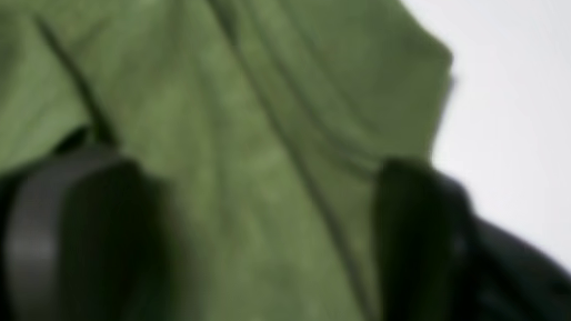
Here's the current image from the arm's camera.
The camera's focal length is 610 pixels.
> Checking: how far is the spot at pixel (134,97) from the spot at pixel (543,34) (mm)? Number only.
107
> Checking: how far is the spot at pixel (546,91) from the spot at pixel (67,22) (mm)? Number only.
122
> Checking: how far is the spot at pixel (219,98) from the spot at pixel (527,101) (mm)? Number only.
83
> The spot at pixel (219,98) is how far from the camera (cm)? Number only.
13.7
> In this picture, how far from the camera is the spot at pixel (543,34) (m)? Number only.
0.169
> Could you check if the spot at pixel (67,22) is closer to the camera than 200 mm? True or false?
true
